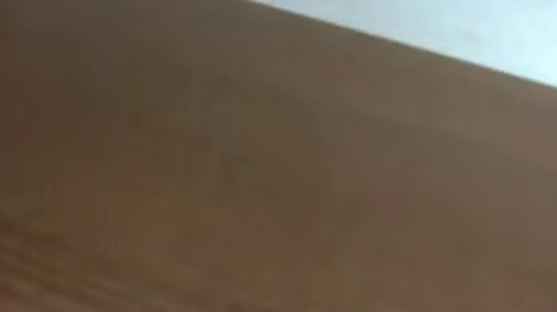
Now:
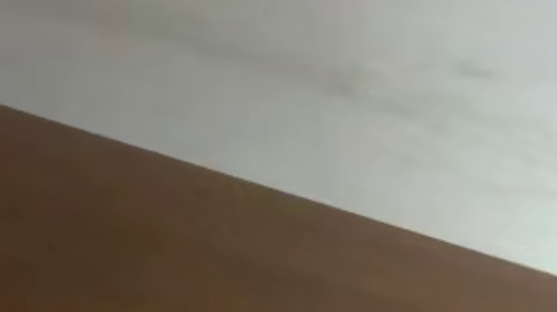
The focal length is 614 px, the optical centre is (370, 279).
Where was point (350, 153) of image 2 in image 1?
out of view
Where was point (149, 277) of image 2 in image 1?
[174, 109]
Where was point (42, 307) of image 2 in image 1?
[68, 141]
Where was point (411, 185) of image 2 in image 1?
[448, 2]
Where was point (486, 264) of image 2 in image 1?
[529, 90]
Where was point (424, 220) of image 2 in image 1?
[462, 44]
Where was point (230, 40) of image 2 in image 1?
out of view
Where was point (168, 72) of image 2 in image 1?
out of view
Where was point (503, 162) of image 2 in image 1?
out of view
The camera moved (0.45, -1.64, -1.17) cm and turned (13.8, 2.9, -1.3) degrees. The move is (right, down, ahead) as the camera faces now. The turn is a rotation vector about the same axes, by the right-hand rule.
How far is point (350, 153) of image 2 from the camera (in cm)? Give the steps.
Same point in image 1: out of view, so can't triangulate
Depth ≈ 61.4 cm
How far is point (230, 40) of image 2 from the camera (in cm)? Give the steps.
Same point in image 1: out of view, so can't triangulate
Depth ≈ 59.3 cm
